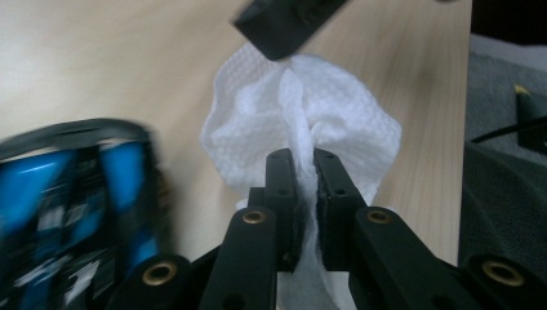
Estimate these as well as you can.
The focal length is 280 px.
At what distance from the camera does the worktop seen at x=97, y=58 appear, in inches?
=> Its depth is about 7.5 in.
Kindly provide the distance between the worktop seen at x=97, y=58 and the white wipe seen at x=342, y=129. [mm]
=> Just about 179 mm.
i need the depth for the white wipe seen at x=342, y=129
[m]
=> That's 0.105 m.
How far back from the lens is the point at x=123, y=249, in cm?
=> Its depth is about 10.2 cm.
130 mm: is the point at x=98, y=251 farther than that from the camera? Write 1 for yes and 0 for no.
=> 0
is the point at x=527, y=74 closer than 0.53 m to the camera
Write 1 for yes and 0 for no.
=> 0
